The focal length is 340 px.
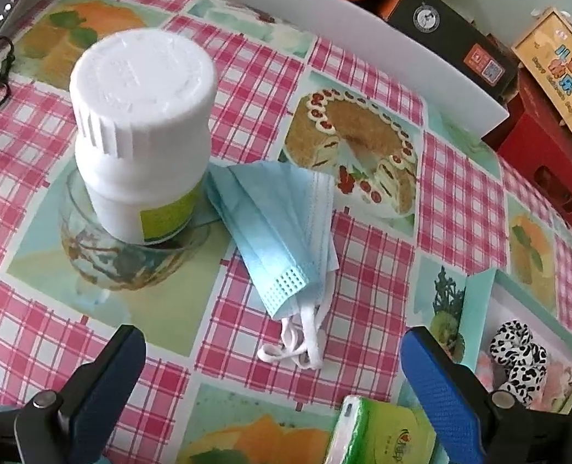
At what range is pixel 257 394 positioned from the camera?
0.530ft

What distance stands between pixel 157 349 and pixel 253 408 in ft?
0.192

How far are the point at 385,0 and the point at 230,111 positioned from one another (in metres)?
0.235

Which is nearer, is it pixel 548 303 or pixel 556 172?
pixel 548 303

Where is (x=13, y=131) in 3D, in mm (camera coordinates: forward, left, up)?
(159, 175, 67)

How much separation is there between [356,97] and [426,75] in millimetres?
132

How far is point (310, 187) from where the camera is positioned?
193mm

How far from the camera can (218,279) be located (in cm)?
17.9

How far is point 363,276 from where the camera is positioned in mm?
213

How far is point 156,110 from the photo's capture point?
8.9 cm

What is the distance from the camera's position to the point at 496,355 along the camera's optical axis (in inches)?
7.78

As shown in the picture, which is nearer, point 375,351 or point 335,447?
point 335,447

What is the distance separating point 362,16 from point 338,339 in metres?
0.312

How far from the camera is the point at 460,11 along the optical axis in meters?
0.473

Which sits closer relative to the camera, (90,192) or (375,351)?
(90,192)

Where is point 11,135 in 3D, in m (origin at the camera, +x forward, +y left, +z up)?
(0.157, 0.175, 0.064)

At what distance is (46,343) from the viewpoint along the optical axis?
13.2cm
